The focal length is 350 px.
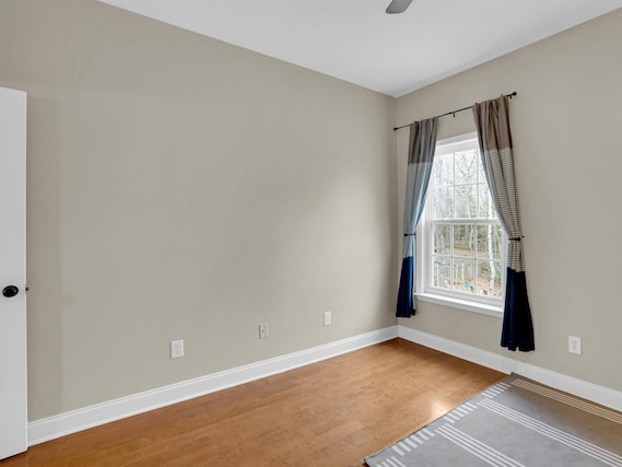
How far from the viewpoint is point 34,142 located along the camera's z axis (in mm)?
2162

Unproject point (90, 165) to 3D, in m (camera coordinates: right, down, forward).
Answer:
(-1.43, -0.44, 2.32)

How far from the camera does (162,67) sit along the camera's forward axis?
8.40 ft

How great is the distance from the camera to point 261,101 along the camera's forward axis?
118 inches

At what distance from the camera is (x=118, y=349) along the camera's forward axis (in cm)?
241

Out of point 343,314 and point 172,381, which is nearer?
point 172,381

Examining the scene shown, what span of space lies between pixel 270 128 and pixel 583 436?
3080mm

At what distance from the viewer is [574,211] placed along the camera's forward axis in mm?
2527

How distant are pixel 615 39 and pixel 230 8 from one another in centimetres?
264

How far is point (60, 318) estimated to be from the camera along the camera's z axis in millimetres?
2240

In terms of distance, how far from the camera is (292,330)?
10.4 feet

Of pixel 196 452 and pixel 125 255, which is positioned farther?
pixel 125 255

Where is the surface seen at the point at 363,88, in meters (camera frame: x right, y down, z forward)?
(0.56, -1.54, 3.68)

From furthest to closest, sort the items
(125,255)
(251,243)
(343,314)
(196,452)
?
(343,314), (251,243), (125,255), (196,452)

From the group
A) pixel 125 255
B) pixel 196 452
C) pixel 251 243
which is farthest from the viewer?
pixel 251 243

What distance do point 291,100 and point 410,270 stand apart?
2105 millimetres

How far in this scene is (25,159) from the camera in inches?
80.4

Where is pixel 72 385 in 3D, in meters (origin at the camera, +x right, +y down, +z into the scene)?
(-1.50, 0.96, 2.26)

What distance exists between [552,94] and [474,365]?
235 centimetres

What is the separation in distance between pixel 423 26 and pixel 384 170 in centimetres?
154

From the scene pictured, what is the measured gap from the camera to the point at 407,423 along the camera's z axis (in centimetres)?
225

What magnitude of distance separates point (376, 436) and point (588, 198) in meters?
2.22

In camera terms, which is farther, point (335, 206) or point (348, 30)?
point (335, 206)
